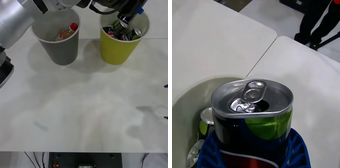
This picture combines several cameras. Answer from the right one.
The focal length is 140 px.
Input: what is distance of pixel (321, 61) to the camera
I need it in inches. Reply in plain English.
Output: From the lens, pixel (321, 61) is about 23.2in away.
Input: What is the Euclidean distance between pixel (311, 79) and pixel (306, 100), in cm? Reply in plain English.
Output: The distance from pixel (311, 79) to pixel (306, 100) is 9.7cm.
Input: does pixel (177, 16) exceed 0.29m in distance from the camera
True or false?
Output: True
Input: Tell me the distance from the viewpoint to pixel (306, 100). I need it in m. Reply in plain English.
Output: Pixel (306, 100) sits 0.500m from the camera.
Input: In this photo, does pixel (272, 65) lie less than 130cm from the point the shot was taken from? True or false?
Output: True
